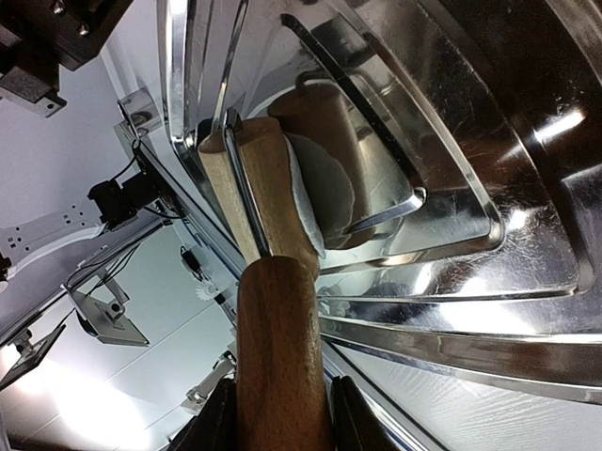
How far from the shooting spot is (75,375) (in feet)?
4.815

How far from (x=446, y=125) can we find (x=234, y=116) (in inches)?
3.76

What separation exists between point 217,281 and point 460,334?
71.0cm

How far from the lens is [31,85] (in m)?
0.108

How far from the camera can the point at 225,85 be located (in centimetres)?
16.4

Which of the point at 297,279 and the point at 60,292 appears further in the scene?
the point at 60,292

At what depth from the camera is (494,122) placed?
0.065 m

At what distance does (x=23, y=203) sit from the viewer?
570 mm

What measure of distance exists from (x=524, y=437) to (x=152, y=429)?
9.874 feet

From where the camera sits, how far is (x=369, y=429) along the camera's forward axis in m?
0.064

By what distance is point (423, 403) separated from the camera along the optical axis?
0.688 ft

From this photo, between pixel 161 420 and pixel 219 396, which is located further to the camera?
pixel 161 420

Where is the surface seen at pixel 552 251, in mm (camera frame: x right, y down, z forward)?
(69, 7, 68)

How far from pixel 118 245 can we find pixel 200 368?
1646 millimetres

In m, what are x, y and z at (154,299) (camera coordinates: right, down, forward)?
(-0.751, 0.396, 1.616)

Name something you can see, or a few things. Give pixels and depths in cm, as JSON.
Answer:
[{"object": "roller", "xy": [259, 197], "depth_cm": 14.8}]

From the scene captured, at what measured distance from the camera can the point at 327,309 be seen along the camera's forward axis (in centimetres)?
25.0

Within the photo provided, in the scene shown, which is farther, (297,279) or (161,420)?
(161,420)
